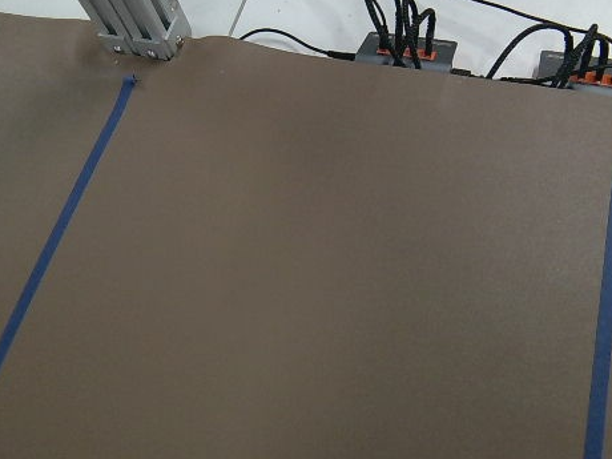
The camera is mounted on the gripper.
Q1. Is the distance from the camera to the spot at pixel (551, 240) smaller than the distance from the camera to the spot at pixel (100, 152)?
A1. Yes.

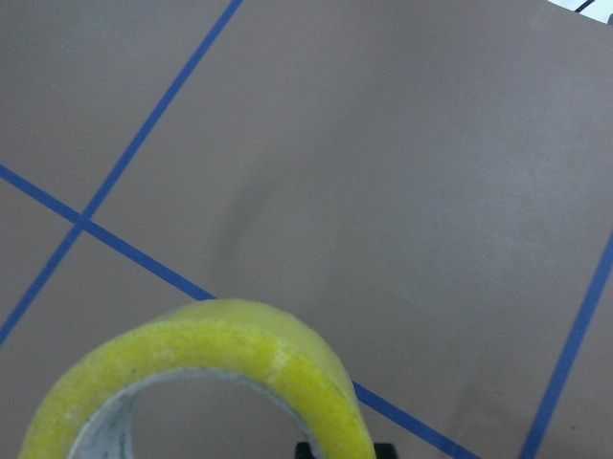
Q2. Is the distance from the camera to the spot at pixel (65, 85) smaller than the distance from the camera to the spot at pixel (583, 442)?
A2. No.

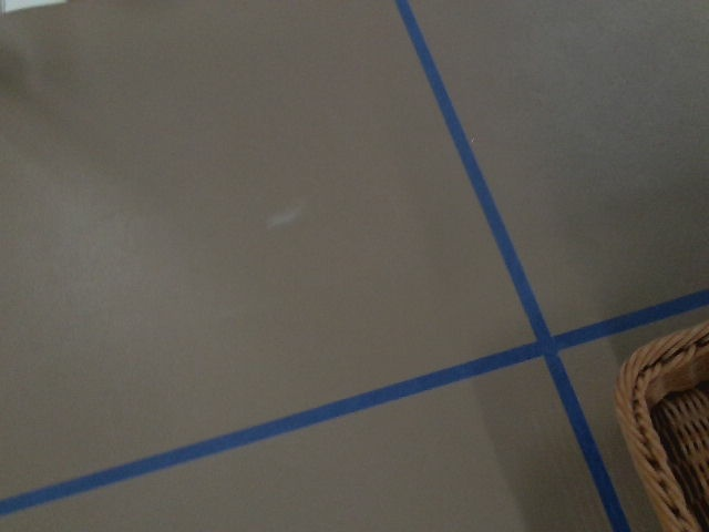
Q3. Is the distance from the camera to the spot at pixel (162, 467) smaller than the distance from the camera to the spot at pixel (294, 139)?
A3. Yes.

